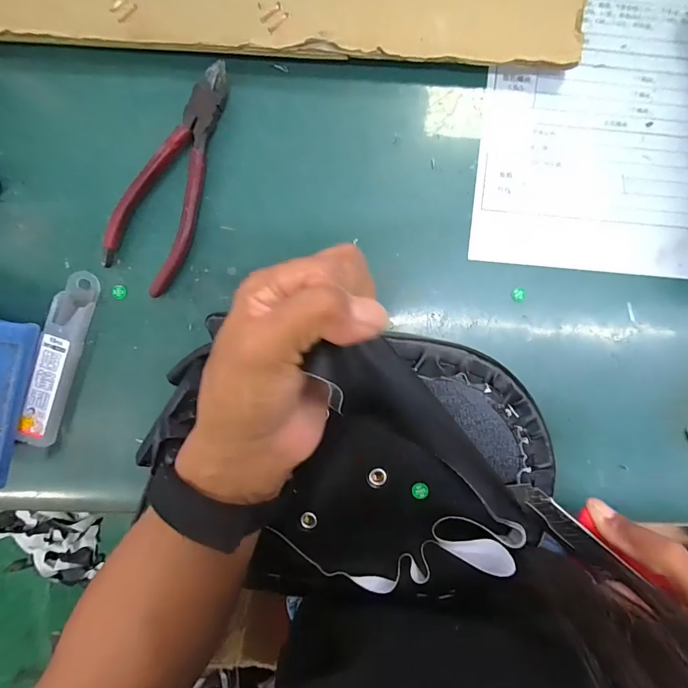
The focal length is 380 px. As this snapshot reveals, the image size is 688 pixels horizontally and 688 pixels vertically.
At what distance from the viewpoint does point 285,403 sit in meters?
0.15

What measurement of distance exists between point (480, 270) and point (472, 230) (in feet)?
0.09

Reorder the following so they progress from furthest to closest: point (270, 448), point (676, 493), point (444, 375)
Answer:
point (676, 493)
point (444, 375)
point (270, 448)

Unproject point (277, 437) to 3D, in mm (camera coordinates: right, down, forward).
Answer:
(-29, 41, 169)

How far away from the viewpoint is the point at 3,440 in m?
0.26

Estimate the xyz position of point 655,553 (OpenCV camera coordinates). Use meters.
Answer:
(0.150, 0.101, 0.182)

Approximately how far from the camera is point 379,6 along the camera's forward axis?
24.5 centimetres

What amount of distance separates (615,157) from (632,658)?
28.8 centimetres

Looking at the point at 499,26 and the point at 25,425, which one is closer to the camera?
the point at 499,26

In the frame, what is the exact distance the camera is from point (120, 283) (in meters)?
0.28

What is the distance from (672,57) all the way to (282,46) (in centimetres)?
26.5

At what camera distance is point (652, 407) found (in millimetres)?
280

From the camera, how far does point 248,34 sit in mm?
246

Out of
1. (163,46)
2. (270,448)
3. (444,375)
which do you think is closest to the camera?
(270,448)

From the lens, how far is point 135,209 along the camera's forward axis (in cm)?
26.9

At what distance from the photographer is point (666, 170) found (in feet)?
0.87

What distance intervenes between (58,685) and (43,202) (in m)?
0.29

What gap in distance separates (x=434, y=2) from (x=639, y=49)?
14.6 centimetres

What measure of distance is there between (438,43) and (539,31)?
0.212 feet

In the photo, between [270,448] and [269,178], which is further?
[269,178]

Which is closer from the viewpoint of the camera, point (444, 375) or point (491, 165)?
point (444, 375)

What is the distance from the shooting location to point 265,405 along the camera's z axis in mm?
149

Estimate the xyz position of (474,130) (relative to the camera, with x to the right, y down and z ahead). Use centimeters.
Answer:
(9.1, -14.8, 26.4)
